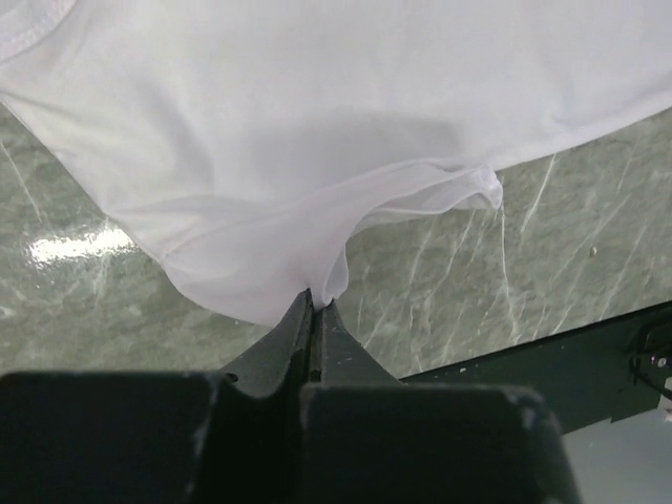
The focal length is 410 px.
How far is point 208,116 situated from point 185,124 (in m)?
0.01

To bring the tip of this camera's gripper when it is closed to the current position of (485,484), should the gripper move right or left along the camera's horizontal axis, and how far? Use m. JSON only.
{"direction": "right", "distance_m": 0.017}

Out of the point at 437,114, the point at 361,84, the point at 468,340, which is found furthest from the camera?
the point at 468,340

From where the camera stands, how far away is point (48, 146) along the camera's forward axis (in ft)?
0.68

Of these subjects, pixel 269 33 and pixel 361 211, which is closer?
pixel 269 33

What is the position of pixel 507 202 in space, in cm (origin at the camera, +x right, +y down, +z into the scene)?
(12.7, -3.9, 30.1)

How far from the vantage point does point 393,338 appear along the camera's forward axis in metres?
0.31

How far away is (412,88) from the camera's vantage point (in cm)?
25.2

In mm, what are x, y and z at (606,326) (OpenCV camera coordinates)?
(254, 67, 380)

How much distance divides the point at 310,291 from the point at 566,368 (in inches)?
13.29

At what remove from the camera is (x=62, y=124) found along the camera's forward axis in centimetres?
20.4

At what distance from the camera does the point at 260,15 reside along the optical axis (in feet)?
0.70

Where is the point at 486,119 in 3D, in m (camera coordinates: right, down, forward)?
(0.102, -0.091, 0.274)

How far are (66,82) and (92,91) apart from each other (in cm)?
1.2

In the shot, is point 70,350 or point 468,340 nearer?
point 70,350

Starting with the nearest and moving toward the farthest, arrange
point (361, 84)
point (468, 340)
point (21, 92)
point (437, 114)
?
point (21, 92)
point (361, 84)
point (437, 114)
point (468, 340)

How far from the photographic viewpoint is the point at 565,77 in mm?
281

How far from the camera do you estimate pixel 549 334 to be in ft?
1.19

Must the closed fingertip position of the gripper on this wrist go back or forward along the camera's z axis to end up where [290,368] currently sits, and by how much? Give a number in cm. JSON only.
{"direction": "back", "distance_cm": 6.8}

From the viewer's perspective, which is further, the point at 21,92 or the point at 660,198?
the point at 660,198

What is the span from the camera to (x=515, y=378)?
0.36 m

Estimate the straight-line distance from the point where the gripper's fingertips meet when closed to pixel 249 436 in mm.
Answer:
100

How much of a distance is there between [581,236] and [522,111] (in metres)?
0.12

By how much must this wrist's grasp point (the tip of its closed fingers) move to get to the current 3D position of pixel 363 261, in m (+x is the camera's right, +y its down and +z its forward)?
(0.026, -0.013, 0.132)

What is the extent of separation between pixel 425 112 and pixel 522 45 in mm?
79

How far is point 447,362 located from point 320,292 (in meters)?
0.23

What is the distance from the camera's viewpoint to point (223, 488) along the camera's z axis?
0.135 ft
